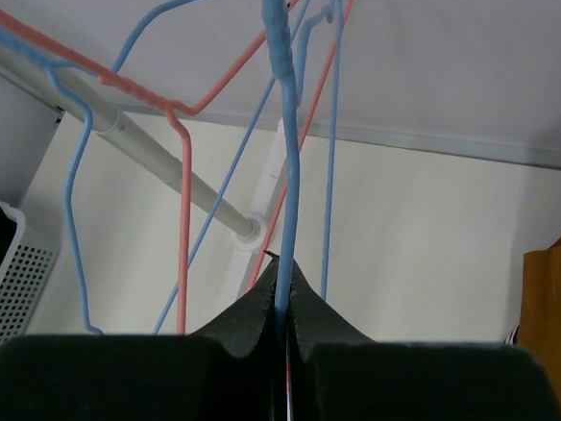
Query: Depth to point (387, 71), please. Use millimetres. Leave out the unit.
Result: 427
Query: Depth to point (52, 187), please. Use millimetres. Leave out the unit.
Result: 730
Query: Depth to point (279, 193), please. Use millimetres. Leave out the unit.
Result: 558
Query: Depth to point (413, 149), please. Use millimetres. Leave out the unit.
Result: 521
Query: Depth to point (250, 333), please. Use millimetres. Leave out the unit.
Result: 78
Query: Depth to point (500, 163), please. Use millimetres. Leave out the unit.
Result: 474
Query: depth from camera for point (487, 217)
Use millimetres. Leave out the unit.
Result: 459
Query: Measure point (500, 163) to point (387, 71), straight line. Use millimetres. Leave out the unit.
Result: 194
